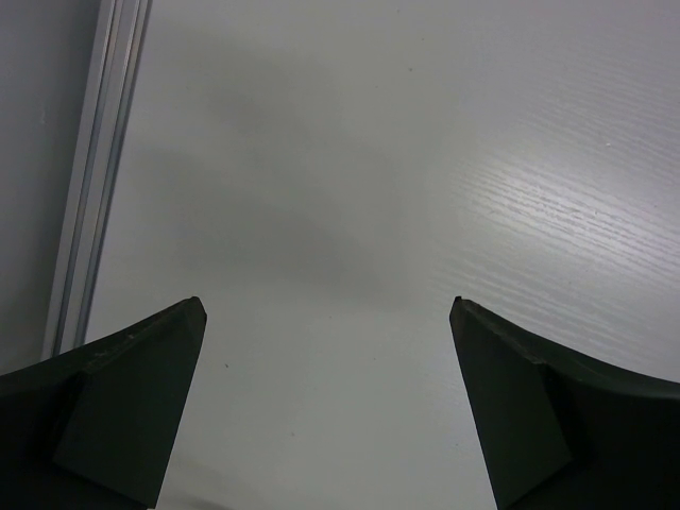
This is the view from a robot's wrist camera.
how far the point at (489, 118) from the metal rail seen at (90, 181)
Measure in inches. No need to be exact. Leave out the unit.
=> 11
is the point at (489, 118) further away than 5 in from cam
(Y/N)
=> Y.
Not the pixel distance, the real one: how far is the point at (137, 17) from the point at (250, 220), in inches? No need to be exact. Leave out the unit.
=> 6
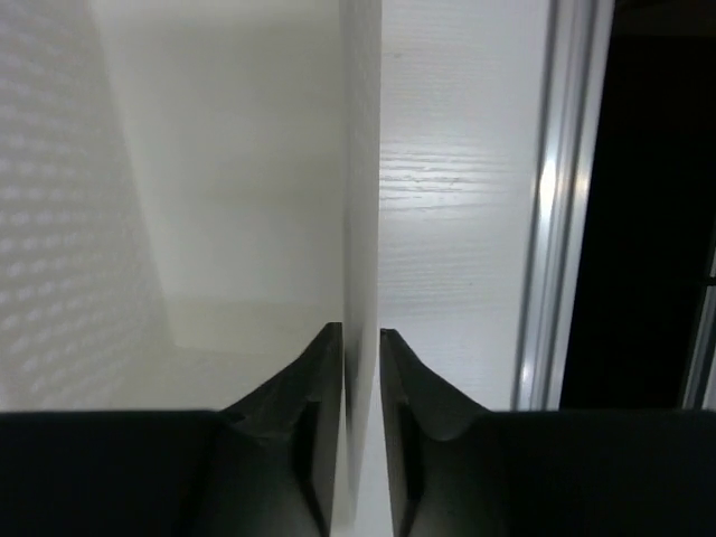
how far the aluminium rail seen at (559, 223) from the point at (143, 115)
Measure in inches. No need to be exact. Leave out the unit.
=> 10
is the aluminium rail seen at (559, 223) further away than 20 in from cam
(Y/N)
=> N.
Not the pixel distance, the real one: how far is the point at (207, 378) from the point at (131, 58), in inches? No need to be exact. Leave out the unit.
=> 7
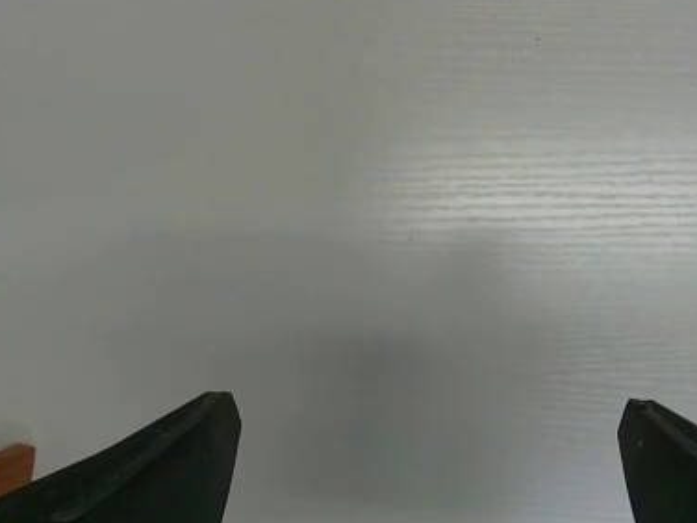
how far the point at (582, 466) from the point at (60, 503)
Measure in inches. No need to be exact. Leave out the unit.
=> 11
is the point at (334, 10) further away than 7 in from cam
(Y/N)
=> Y.
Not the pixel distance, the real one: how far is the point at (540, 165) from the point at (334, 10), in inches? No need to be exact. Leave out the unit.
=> 4
